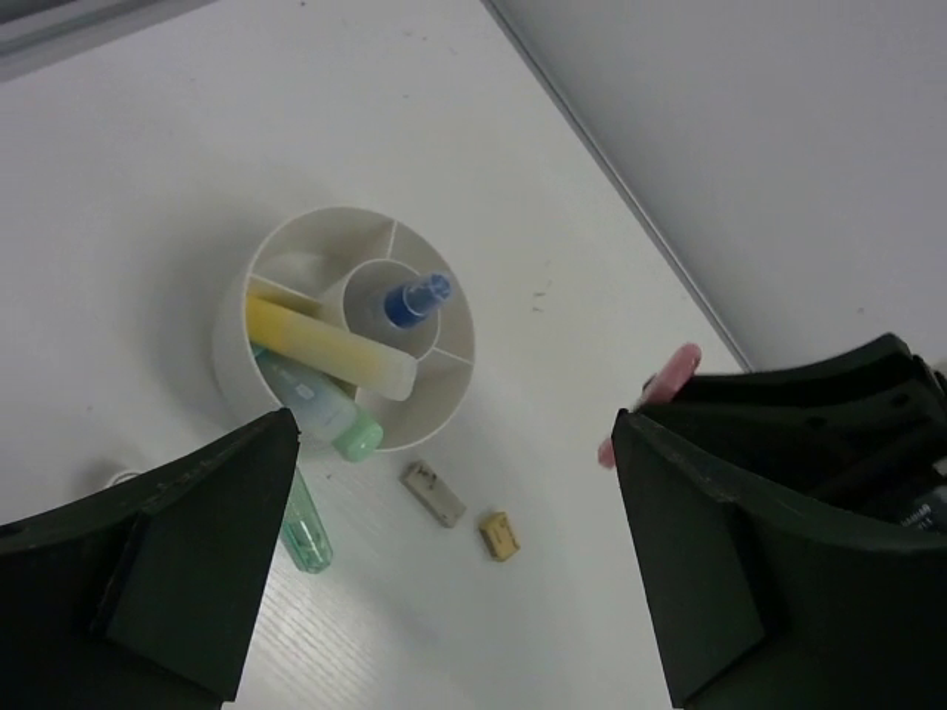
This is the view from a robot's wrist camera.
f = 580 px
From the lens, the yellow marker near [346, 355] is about 28.3 centimetres away.
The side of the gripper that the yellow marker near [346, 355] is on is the left.
